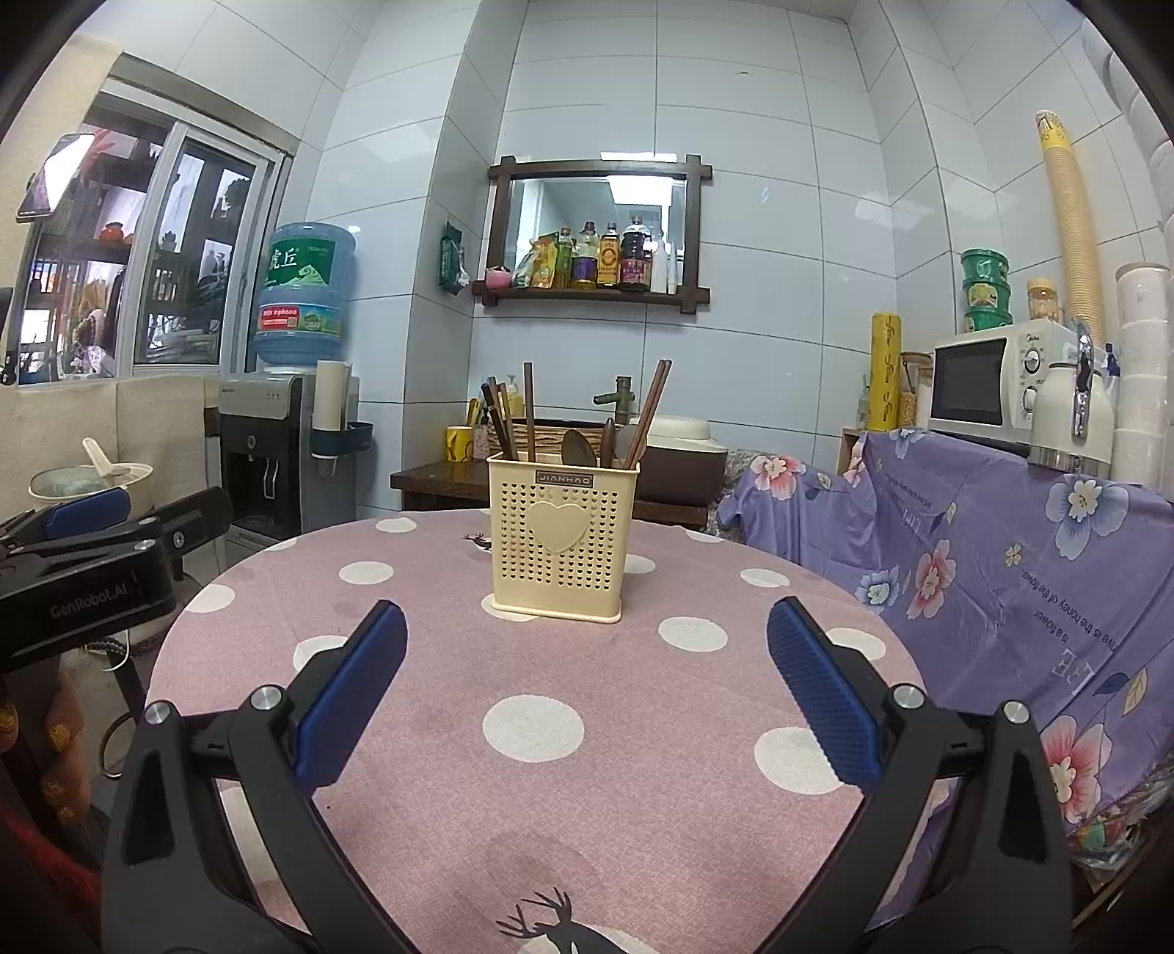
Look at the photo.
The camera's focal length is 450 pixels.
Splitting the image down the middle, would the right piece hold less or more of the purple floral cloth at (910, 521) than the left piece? more
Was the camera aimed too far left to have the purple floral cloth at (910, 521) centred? yes
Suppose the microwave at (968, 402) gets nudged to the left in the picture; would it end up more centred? yes
